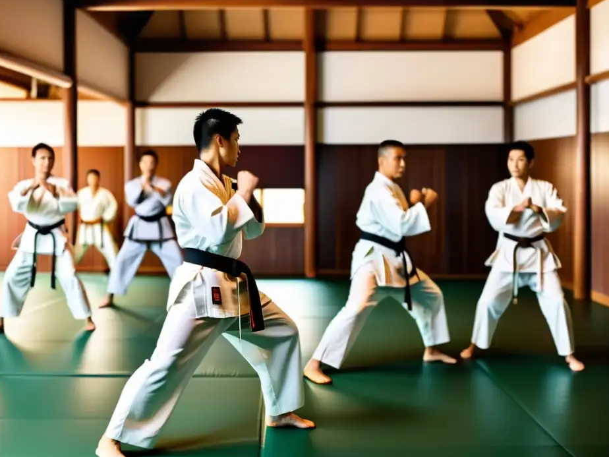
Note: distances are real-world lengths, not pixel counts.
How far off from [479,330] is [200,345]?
7.02ft

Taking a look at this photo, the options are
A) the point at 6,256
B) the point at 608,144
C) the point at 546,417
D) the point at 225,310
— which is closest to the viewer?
the point at 225,310

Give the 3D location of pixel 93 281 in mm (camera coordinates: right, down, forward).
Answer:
(-2385, 595, 8162)

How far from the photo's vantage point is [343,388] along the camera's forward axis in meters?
3.78

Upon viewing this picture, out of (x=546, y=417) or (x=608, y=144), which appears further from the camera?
(x=608, y=144)

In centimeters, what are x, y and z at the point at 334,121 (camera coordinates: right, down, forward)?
(36, -130, 872)

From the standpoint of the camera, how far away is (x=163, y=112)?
29.0 ft

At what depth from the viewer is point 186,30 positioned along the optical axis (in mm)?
8713

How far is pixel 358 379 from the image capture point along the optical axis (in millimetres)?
3968

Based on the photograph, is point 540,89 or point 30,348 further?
point 540,89

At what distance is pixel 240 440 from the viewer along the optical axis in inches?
117

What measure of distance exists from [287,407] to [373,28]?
21.2 ft

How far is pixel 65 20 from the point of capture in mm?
6917

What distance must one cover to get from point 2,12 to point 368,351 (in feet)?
12.4

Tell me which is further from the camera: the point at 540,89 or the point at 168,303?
the point at 540,89

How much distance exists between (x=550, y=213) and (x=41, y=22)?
183 inches

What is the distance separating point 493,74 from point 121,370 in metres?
6.25

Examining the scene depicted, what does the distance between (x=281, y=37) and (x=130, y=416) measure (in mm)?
6809

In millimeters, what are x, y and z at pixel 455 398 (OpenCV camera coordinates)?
(745, 841, 3566)

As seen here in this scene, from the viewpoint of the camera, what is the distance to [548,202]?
4.31 metres

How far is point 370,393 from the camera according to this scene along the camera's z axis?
12.1ft

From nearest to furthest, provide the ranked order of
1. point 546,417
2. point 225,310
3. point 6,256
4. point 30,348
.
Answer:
1. point 225,310
2. point 546,417
3. point 30,348
4. point 6,256

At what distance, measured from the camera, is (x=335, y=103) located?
8.68 m
